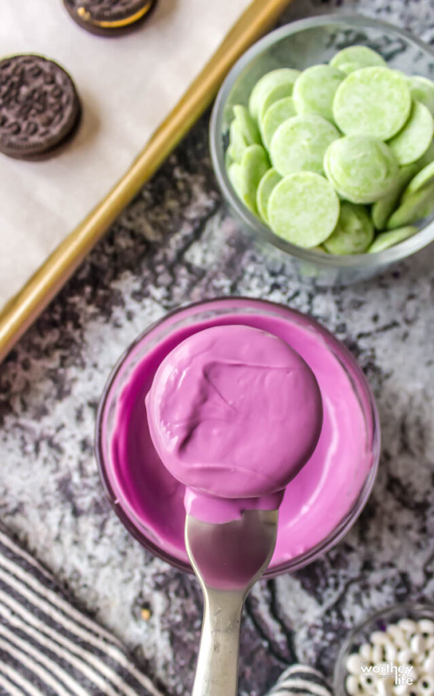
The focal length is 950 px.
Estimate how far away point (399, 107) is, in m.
0.351
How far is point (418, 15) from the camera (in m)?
0.402
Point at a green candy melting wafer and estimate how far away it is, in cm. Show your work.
Position in the image: (372, 103)
Endpoints: (333, 115), (409, 92)
Span in the image = √((409 - 333)² + (115 - 92)²) = 79 px
Actual span ≈ 2.9 cm
Depth = focal length · actual span / span in the image = 950 · 2.9 / 79 = 34.9 cm
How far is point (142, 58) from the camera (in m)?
0.388
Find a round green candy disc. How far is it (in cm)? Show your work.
Position in the image: (303, 209)
Endpoints: (303, 172), (303, 247)
Span in the image = 247 - 172 = 75 px
Actual span ≈ 2.8 cm
Depth = focal length · actual span / span in the image = 950 · 2.8 / 75 = 35.5 cm
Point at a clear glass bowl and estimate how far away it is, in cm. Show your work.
Position in the image: (149, 345)
Endpoints: (97, 416), (377, 423)
Span in the image = √((377 - 97)² + (423 - 416)²) = 280 px
Actual span ≈ 9.9 cm
Depth = focal length · actual span / span in the image = 950 · 9.9 / 280 = 33.6 cm
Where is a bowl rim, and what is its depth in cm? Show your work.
Position in the image: (282, 567)
Endpoints: (100, 404), (369, 495)
Span in the image = √((369 - 100)² + (495 - 404)²) = 284 px
Actual span ≈ 10.1 cm
Depth = focal length · actual span / span in the image = 950 · 10.1 / 284 = 33.8 cm
